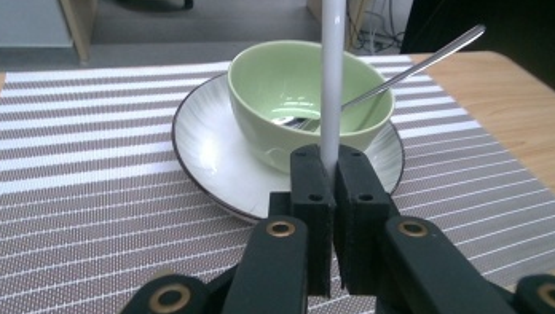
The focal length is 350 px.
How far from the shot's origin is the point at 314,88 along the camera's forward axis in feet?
0.985

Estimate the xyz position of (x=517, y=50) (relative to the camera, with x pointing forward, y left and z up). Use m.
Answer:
(1.073, -0.771, 0.343)

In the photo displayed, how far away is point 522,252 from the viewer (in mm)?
254

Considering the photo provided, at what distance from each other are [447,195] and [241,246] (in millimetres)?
178

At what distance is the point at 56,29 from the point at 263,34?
0.851 meters

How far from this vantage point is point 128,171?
26.4cm

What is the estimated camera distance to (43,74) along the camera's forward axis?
33.5cm

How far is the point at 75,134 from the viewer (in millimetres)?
284

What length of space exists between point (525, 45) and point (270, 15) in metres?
1.205

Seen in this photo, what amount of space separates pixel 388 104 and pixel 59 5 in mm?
1338

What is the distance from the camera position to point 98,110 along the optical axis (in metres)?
0.307

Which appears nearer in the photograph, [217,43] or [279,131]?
[279,131]

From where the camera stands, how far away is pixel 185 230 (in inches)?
9.23

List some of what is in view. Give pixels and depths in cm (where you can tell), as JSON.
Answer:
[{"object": "long white rod", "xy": [334, 51], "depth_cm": 9.0}, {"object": "green bowl", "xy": [286, 83], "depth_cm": 29.8}, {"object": "white saucer", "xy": [208, 133], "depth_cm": 28.6}, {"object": "metal spoon", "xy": [420, 62]}]

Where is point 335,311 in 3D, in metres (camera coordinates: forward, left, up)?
(0.207, -0.035, -0.093)

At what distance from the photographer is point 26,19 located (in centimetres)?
119.2

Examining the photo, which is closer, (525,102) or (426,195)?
(426,195)

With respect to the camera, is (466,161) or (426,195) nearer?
(426,195)
